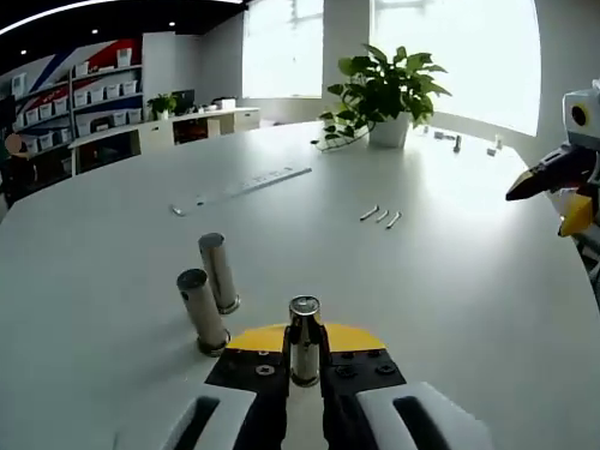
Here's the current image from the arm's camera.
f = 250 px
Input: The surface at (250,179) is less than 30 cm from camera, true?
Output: no
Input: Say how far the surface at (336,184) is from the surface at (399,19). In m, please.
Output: 2.585 m
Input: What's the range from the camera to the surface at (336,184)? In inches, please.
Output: 18.0 in
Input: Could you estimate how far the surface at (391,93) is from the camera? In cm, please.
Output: 66.0 cm
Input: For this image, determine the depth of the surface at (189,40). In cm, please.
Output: 399.9 cm
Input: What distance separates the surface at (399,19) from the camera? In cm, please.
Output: 179.8 cm
